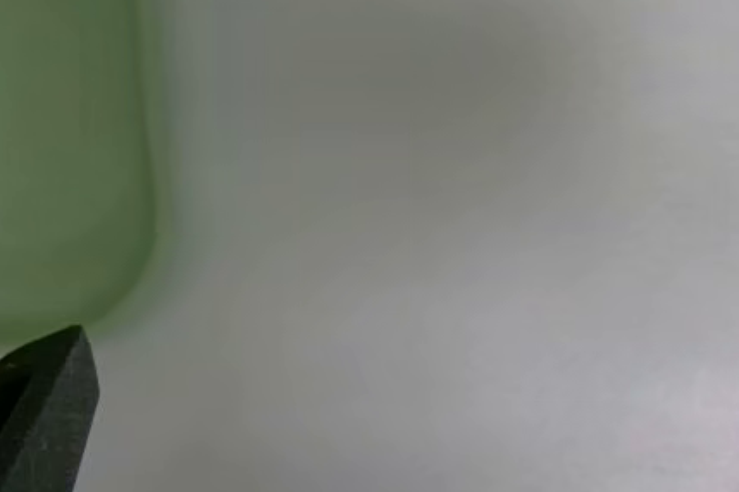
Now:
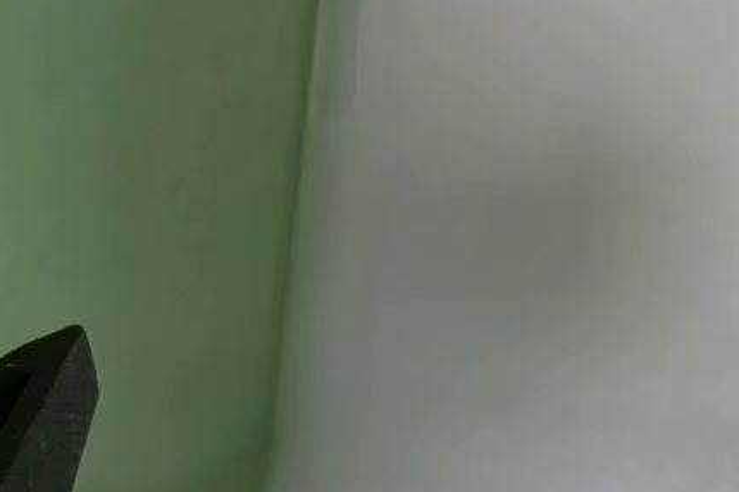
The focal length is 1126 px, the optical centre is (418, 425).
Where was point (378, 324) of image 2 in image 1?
[242, 38]
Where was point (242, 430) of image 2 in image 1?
[128, 175]
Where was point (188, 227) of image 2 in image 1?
out of view
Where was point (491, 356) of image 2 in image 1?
[363, 51]
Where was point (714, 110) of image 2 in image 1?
out of view
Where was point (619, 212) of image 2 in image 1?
out of view
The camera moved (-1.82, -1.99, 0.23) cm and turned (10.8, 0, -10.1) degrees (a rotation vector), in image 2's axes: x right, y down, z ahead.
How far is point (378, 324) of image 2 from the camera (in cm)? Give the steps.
Match in image 1: (242, 38)
Lens distortion: small
With the camera's turn undone = (242, 38) rotated by (-10.8, 0, 10.1) degrees = (299, 239)
Disparity in y = 239 - 324 = -85 px
Pixels from centre = 239 - 425 = -186 px
Depth = (focal length · move down - pixels from centre · move ahead) / disparity = (1126 · (-1.99) - (-186) · 0.23) / (-85) = (-2240.74 - (-42.78)) / (-85) = -2197.96 / (-85) = 25.9 cm
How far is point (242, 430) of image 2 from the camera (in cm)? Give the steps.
Match in image 1: (128, 175)
Lens distortion: small
With the camera's turn undone = (128, 175) rotated by (-10.8, 0, 10.1) degrees = (165, 345)
Disparity in y = 345 - 430 = -85 px
Pixels from centre = 345 - 425 = -80 px
Depth = (focal length · move down - pixels from centre · move ahead) / disparity = (1126 · (-1.99) - (-80) · 0.23) / (-85) = (-2240.74 - (-18.4)) / (-85) = -2222.34 / (-85) = 26.1 cm
